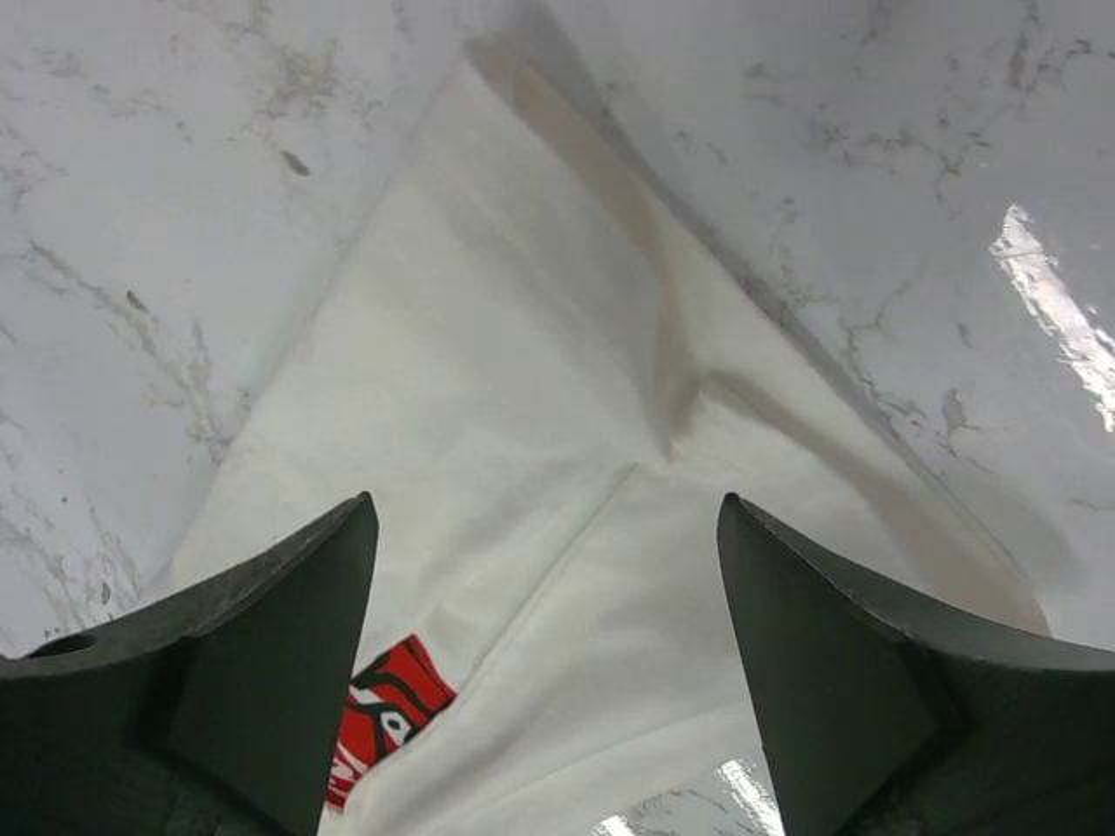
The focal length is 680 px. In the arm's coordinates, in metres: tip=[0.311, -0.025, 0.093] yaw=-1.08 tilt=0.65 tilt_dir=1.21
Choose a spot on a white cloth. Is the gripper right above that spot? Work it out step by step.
White cloth: pixel (547, 384)
Where the gripper would land: (661, 397)
Gap right in the image ≈ -0.040 m
Gap up in the image ≈ -0.001 m
Image right, in the arm's axes = (cos(yaw), sin(yaw)) = (cos(-1.08), sin(-1.08)) = (0.471, -0.882)
Image up, in the arm's axes = (-sin(yaw), cos(yaw)) = (0.882, 0.471)
Move = gap right · image right + gap up · image up = -0.040 · (0.471, -0.882) + (-0.001) · (0.882, 0.471) = (-0.020, 0.035) m
New position = tip + move = (0.311, -0.025) + (-0.020, 0.035) = (0.291, 0.010) m
Length of the move = √((-0.020)² + 0.035²) = 0.040 m
Lined up (within 0.02 m)? 0.040 ≥ 0.02, so no
